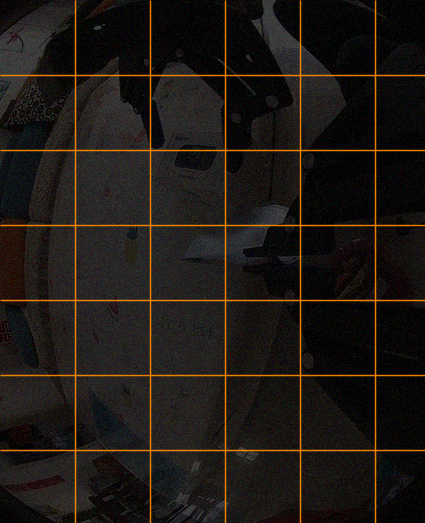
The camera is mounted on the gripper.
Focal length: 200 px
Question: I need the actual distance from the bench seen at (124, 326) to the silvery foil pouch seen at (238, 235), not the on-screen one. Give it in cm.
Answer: Roughly 24.3 cm.

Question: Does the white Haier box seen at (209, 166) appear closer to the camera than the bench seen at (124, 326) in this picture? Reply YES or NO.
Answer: YES.

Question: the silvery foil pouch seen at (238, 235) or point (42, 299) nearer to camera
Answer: The silvery foil pouch seen at (238, 235).

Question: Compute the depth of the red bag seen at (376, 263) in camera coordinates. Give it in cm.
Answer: Roughly 30.2 cm.

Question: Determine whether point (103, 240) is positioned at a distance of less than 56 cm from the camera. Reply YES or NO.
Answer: YES.

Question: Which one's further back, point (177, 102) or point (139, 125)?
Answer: Point (139, 125).

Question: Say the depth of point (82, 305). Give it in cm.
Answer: Roughly 37.3 cm.

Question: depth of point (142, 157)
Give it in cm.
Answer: Roughly 27.2 cm.

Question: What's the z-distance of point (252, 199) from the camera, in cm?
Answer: Roughly 16.6 cm.

